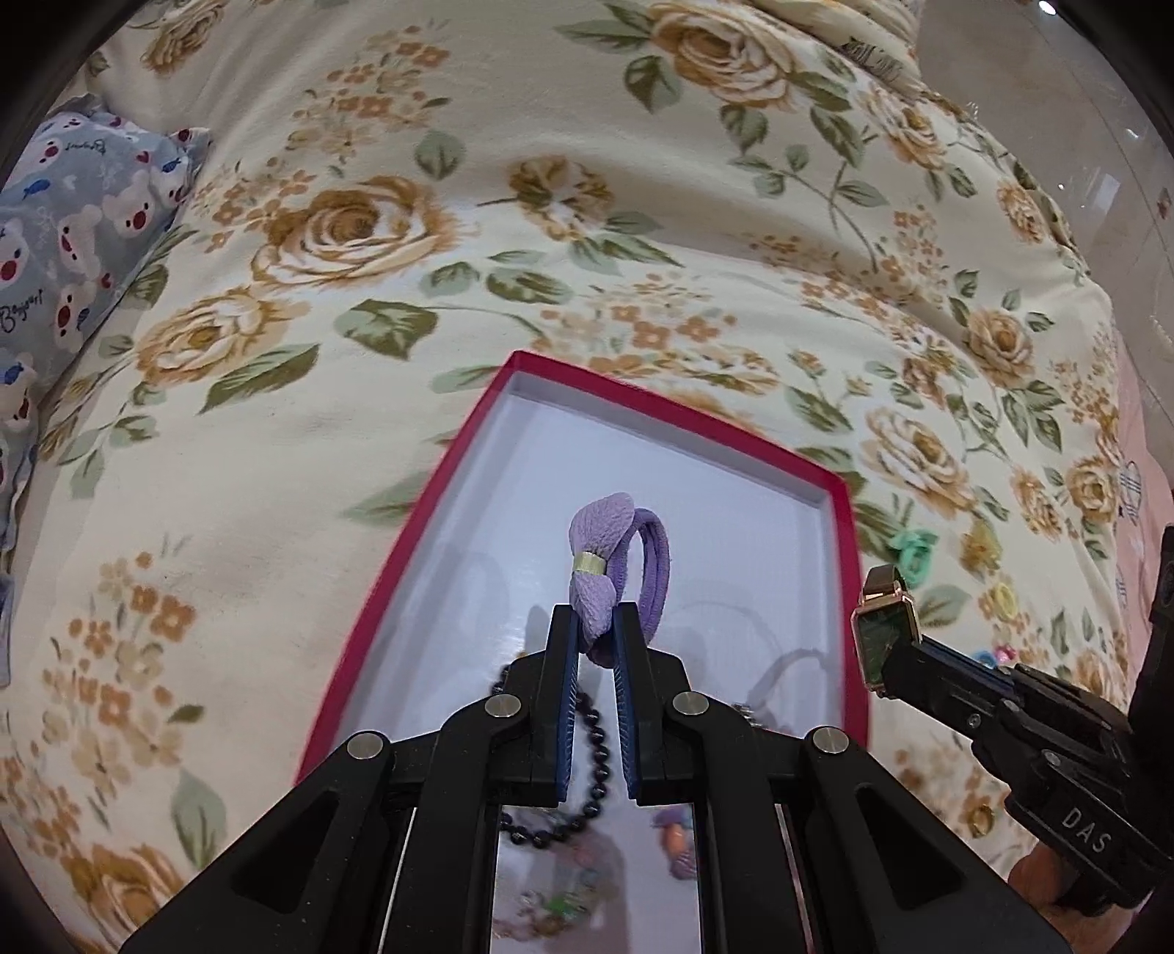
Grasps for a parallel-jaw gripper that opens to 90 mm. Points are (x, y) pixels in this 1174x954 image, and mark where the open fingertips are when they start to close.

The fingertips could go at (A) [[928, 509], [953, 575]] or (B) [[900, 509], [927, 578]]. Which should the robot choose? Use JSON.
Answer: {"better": "B", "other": "misses"}

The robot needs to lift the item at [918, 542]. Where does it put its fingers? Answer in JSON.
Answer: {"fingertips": [[907, 520], [923, 564]]}

